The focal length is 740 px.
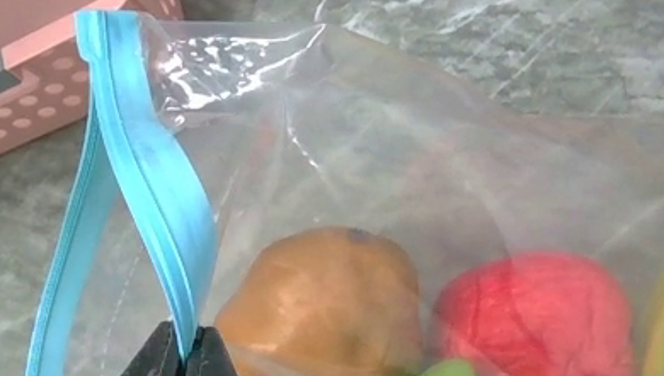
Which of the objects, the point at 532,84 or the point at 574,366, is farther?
the point at 532,84

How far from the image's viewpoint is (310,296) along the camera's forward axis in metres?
0.236

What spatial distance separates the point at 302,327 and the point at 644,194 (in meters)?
0.144

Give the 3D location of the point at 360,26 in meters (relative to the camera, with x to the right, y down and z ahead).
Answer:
(0.011, -0.072, 0.345)

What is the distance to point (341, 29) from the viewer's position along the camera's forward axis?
0.346 meters

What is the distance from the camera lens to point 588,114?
311mm

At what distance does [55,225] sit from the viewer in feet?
1.161

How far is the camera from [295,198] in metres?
0.316

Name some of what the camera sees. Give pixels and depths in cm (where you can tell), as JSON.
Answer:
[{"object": "teal-blue zipper", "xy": [137, 182]}, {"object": "zip-top bag", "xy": [503, 182], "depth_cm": 30.6}]

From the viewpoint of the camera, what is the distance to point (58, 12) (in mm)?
387

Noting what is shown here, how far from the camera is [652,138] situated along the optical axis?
0.302 meters

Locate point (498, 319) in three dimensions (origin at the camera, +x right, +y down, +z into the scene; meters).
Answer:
(0.052, 0.042, 0.243)

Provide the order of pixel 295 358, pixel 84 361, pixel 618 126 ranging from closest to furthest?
pixel 295 358, pixel 618 126, pixel 84 361

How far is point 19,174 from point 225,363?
0.962 ft

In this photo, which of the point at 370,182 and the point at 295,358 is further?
the point at 370,182

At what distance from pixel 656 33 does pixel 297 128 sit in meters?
0.145

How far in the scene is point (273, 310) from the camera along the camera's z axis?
0.769 feet

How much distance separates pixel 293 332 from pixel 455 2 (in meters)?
0.176
